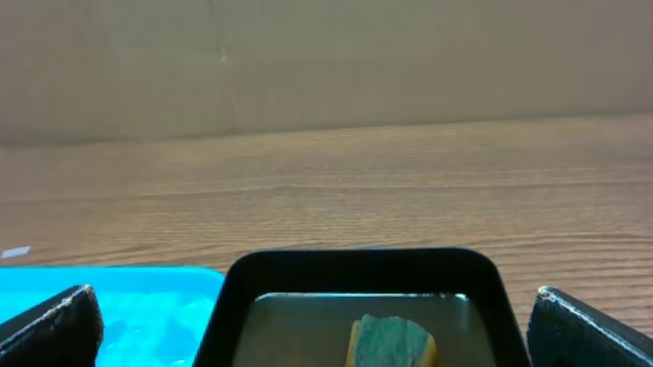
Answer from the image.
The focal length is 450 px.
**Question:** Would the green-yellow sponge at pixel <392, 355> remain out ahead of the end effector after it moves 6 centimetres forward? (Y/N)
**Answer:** Y.

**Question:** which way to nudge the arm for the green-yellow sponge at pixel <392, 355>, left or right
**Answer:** right

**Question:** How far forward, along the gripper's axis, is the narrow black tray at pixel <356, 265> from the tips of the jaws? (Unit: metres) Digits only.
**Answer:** 0.197

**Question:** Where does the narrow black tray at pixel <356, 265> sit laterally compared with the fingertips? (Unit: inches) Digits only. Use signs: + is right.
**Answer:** 1.3

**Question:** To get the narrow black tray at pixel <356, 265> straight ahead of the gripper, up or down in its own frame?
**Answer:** down

